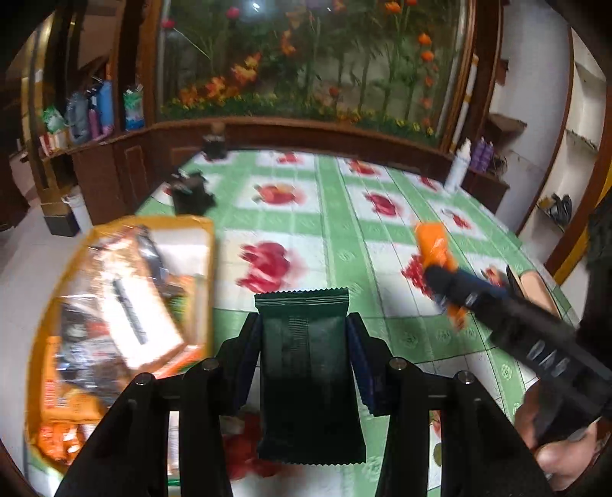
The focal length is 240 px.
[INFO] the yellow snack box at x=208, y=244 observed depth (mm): 236
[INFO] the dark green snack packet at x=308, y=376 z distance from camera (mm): 105
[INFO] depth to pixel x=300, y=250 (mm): 312
